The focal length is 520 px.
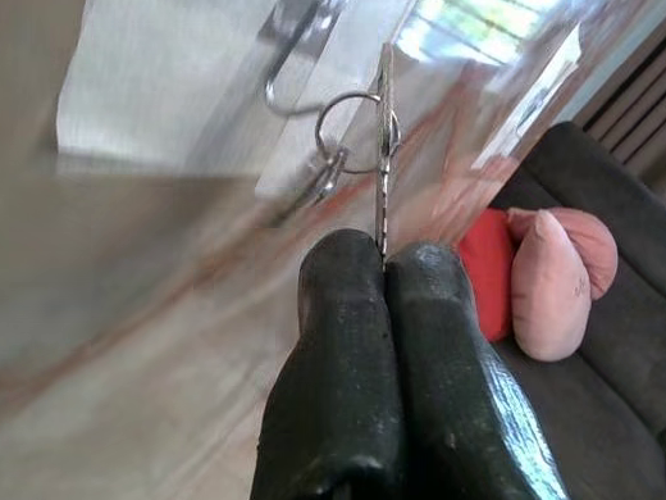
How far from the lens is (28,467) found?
15.1 centimetres

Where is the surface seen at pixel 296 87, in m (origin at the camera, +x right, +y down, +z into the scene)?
(-0.009, -0.039, 0.126)

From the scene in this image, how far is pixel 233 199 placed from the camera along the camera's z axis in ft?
0.457

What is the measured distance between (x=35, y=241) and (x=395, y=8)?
0.103 meters

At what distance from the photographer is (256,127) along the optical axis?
125 millimetres

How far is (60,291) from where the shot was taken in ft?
0.373

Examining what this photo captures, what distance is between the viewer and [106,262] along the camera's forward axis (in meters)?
0.118

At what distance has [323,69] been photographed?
0.130 meters

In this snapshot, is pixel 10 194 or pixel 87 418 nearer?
pixel 10 194

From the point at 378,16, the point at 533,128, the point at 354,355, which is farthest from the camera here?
the point at 533,128

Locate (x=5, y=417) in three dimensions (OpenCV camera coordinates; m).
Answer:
(-0.081, 0.041, 0.129)

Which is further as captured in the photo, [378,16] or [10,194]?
[378,16]

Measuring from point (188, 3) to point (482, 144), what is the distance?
27.2 cm

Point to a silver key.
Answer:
(383,133)

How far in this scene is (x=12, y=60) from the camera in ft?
0.249

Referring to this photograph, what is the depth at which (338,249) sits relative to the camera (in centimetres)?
9.4
